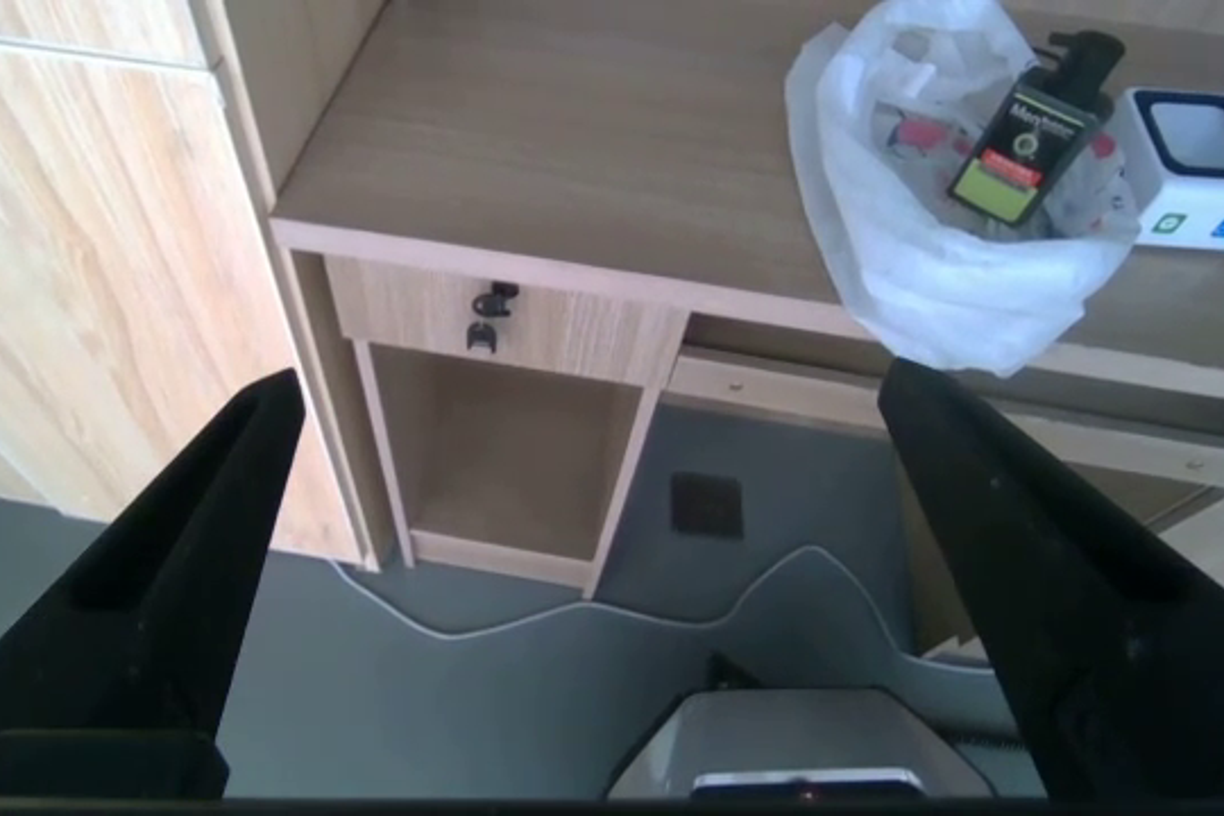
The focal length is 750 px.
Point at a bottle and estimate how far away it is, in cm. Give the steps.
Pixel: (1050, 116)
Endpoints: (1007, 98), (1080, 151)
Span in pixels = sqrt((1080 - 1007)^2 + (151 - 98)^2) = 90 px
True span: about 6.0 cm
Distance = focal length * true span / span in pixels = 750 * 6.0 / 90 = 50.0 cm
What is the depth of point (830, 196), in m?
0.509
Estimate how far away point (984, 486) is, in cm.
10.4
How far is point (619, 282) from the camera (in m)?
0.506
